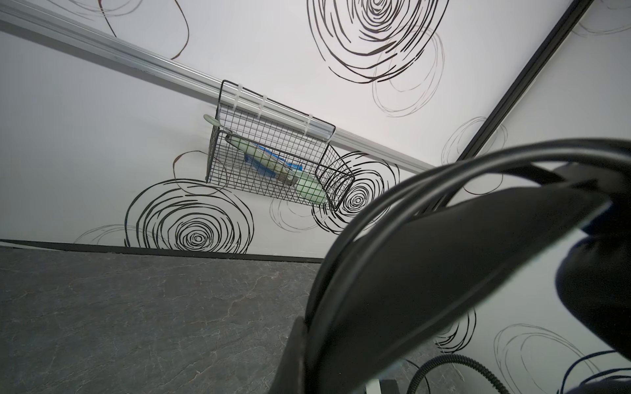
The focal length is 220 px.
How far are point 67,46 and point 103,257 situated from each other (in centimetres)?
39.3

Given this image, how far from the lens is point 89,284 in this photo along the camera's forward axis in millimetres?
447

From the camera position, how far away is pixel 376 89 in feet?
1.79

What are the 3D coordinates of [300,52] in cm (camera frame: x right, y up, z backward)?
(-2.6, 28.6, -45.5)

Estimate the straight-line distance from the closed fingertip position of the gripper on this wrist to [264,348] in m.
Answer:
0.48

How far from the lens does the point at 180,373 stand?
0.40 meters

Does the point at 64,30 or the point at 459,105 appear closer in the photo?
the point at 64,30

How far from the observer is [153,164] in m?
0.50

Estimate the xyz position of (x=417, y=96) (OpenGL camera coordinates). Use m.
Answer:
(0.281, 0.263, -0.592)

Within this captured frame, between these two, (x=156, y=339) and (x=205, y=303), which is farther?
(x=205, y=303)

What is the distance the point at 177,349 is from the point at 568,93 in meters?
1.10

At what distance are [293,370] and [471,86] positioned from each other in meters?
0.80

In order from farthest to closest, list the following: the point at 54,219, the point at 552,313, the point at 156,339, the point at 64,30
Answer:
1. the point at 552,313
2. the point at 54,219
3. the point at 156,339
4. the point at 64,30

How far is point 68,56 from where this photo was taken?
1.204ft

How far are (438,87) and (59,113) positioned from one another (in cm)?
83.9

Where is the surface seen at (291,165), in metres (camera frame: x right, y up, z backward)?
(-0.043, 0.063, -0.434)

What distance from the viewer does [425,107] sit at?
0.62 meters

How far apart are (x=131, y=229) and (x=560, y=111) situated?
1164 millimetres

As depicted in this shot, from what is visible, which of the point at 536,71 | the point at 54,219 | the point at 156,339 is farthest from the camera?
the point at 536,71

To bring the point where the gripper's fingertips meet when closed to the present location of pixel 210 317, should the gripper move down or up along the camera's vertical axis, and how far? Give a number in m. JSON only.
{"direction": "down", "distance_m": 0.196}

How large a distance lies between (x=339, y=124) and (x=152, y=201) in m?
0.50

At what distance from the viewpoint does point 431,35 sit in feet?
1.69

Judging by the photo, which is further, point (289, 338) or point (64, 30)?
point (64, 30)

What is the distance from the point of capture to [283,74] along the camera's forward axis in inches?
18.40

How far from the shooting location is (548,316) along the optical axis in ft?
1.79

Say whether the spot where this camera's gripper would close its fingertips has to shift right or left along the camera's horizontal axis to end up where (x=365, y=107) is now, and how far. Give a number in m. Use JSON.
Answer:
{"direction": "right", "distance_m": 0.135}

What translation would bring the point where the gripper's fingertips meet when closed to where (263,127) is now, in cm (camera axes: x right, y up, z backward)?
(-11.0, 20.0, -39.0)
